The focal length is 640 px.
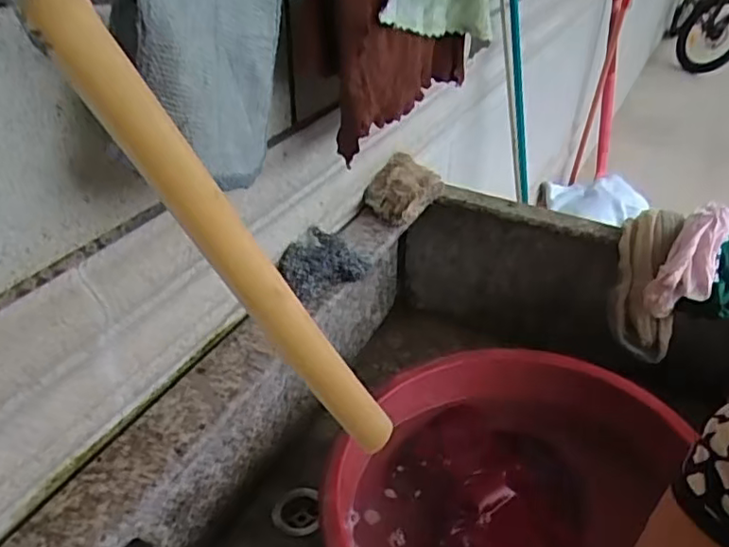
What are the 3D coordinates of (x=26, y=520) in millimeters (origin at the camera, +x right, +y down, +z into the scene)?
(-230, 170, 457)

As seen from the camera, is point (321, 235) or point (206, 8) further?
point (321, 235)

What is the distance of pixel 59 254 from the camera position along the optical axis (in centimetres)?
43.0

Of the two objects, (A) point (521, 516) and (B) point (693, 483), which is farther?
(A) point (521, 516)

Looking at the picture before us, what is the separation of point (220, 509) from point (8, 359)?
0.319 metres

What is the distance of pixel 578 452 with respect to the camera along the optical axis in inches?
25.59

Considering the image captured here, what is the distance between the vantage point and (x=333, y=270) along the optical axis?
65.9 cm

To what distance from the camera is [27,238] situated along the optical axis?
1.342 ft

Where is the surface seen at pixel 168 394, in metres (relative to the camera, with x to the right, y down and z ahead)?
(-0.161, 0.102, 0.547)

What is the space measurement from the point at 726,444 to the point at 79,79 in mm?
349

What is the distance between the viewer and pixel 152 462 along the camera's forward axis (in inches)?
19.29

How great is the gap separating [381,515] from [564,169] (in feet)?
5.912

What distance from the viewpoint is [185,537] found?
603mm

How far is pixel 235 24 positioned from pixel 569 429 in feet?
1.665

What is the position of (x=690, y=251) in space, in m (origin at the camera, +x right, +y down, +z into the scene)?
(0.354, -0.024, 0.660)

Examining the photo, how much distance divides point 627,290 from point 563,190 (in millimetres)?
1093

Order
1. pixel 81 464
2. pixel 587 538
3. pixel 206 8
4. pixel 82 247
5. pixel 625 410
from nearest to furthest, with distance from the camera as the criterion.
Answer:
1. pixel 206 8
2. pixel 82 247
3. pixel 81 464
4. pixel 587 538
5. pixel 625 410

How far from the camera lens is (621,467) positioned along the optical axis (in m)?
0.629

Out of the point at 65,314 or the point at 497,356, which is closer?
the point at 65,314

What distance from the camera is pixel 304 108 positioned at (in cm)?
63.9

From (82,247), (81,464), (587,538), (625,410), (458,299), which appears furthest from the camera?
(458,299)

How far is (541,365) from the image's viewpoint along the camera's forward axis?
692 millimetres

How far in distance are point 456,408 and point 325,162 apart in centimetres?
29.8
